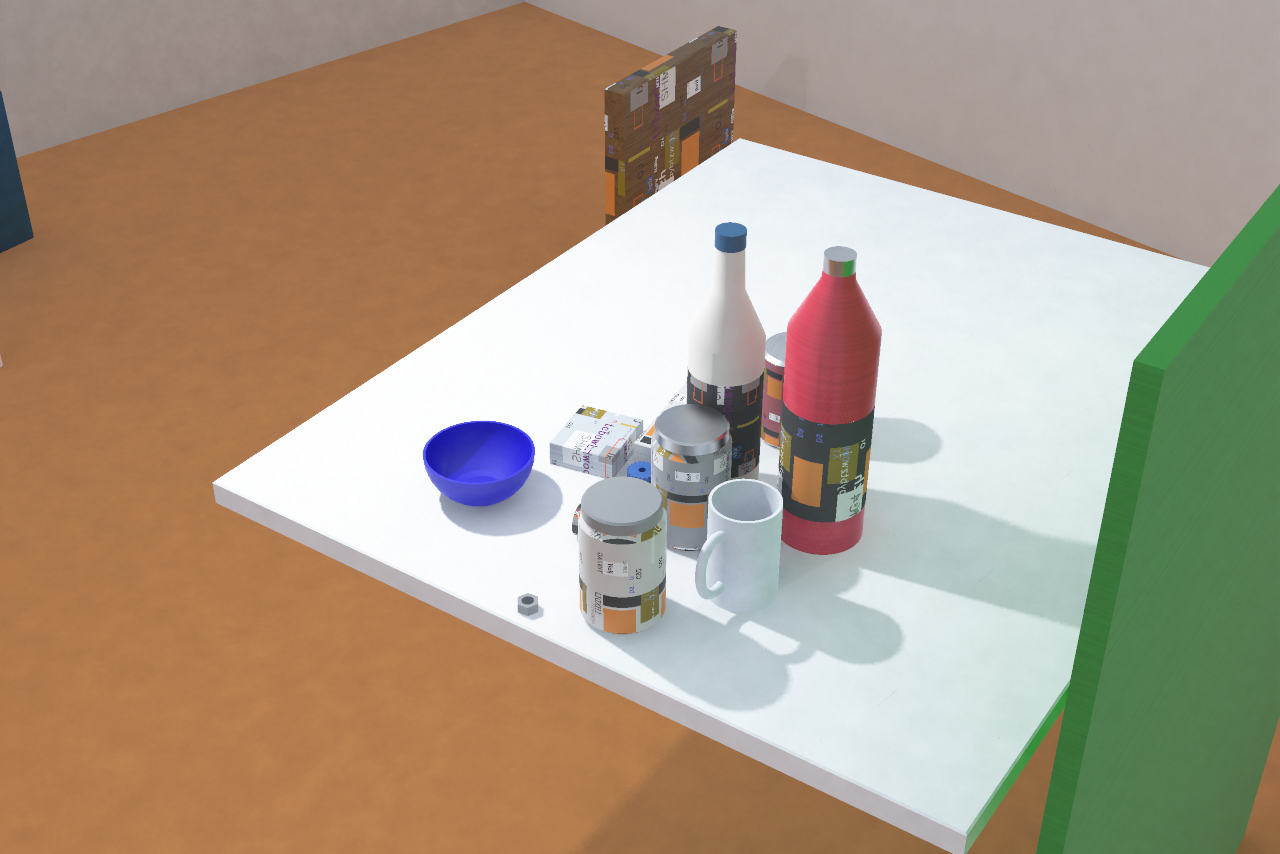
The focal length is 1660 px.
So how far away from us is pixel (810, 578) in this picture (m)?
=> 1.6
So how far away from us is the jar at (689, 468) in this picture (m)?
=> 1.6
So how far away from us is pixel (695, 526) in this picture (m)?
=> 1.6
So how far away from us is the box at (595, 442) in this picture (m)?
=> 1.8
